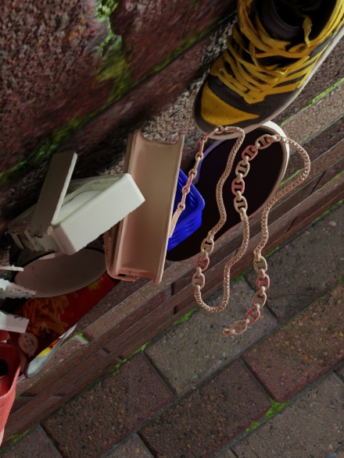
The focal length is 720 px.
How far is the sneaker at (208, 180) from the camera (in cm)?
106.3
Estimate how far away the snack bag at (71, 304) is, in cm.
91.1
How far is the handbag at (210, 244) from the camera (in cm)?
75.3
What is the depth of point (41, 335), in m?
1.02
